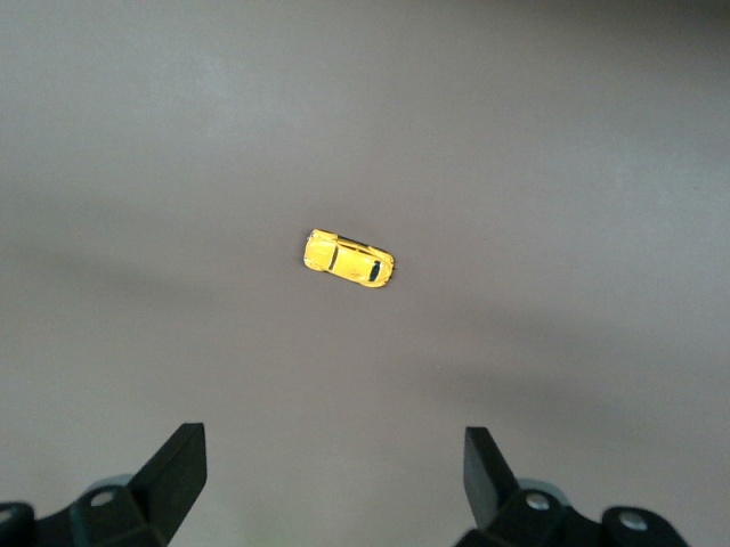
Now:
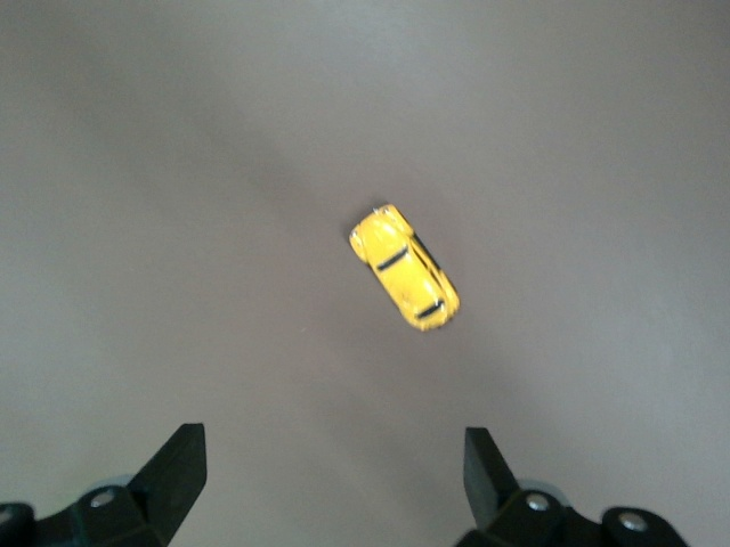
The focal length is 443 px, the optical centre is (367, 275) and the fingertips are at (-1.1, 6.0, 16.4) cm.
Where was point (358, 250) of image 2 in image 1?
[313, 266]
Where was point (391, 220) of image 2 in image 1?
[320, 238]
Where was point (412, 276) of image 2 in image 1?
[351, 260]
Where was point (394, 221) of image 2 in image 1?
[321, 237]
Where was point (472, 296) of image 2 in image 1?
[398, 248]
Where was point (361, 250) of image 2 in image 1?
[314, 265]
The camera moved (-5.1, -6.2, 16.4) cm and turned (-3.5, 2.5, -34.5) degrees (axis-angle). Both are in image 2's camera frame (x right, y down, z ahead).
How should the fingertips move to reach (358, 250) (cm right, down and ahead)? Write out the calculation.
In image 1: (313, 266)
Lens distortion: small
With the camera's turn undone = (313, 266) rotated by (3.5, -2.5, 34.5) degrees = (317, 205)
Disparity in y = 205 - 250 = -45 px
Pixels from centre = 205 - 275 = -70 px
Depth = (focal length × move down - pixels from centre × move ahead) / disparity = (443 × (-6.2) - (-70) × 16.4) / (-45) = (-2746.6 - (-1148)) / (-45) = -1598.6 / (-45) = 35.5 cm
Right of the camera = (x - centre x) × depth / focal length = (358 - 367) × 35.5 / 443 = -0.7 cm
Down from the camera = (y - centre y) × depth / focal length = (250 - 275) × 35.5 / 443 = -2.0 cm
From the fingertips = (right, down, depth) - fingertips = (-0.7, -2.0, 35.5) - (-1.1, 6.0, 16.4) = (0.4, -8.0, 19.1) cm
Between the fingers? no
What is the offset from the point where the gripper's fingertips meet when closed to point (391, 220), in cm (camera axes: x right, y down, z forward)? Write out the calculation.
In image 1: (320, 238)
Lens distortion: small
With the camera's turn undone = (320, 238) rotated by (3.5, -2.5, 34.5) degrees = (339, 186)
Disparity in x = 339 - 391 = -52 px
Pixels from centre = 339 - 367 = -28 px
Depth = (focal length × move right - pixels from centre × move ahead) / disparity = (443 × (-5.1) - (-28) × 16.4) / (-52) = (-2259.3 - (-459.2)) / (-52) = -1800.1 / (-52) = 34.6 cm
Right of the camera = (x - centre x) × depth / focal length = (391 - 367) × 34.6 / 443 = 1.9 cm
Down from the camera = (y - centre y) × depth / focal length = (220 - 275) × 34.6 / 443 = -4.3 cm
From the fingertips = (right, down, depth) - fingertips = (1.9, -4.3, 34.6) - (-1.1, 6.0, 16.4) = (3.0, -10.3, 18.2) cm
Between the fingers? no
